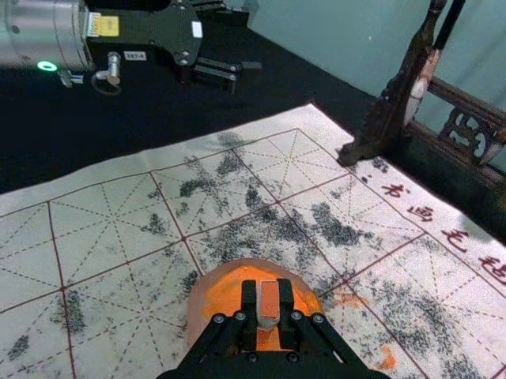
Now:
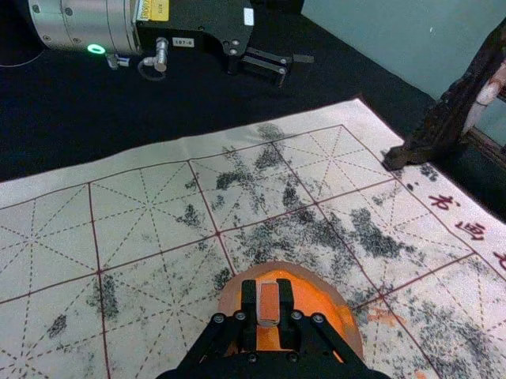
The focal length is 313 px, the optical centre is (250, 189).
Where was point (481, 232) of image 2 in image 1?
[430, 214]
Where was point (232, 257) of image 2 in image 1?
[199, 260]
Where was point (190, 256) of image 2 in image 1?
[157, 263]
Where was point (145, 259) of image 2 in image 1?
[110, 270]
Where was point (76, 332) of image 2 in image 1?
[40, 351]
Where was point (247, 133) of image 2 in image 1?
[207, 143]
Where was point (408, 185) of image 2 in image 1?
[362, 178]
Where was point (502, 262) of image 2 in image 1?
[450, 238]
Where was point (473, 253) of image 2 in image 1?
[424, 233]
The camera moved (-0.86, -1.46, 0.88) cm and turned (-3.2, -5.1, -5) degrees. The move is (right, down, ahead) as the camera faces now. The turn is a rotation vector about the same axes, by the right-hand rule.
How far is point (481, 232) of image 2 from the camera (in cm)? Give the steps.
Match in image 1: (430, 214)
Lens distortion: small
Corrected for the turn = (430, 214) rotated by (3.2, 5.1, 5) degrees = (466, 215)
Parallax in y = 215 - 232 = -17 px
Pixels from centre = 215 - 189 = 26 px
Depth = (focal length * move down - pixels from centre * move ahead) / parallax = (313 * (-1.46) - 26 * 0.88) / (-17) = (-456.98 - 22.88) / (-17) = -479.86 / (-17) = 28.2 cm
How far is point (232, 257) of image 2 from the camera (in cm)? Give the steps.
Match in image 1: (199, 260)
Lens distortion: small
Corrected for the turn = (199, 260) rotated by (3.2, 5.1, 5) degrees = (223, 238)
Parallax in y = 238 - 257 = -19 px
Pixels from centre = 238 - 189 = 49 px
Depth = (focal length * move down - pixels from centre * move ahead) / parallax = (313 * (-1.46) - 49 * 0.88) / (-19) = (-456.98 - 43.12) / (-19) = -500.1 / (-19) = 26.3 cm
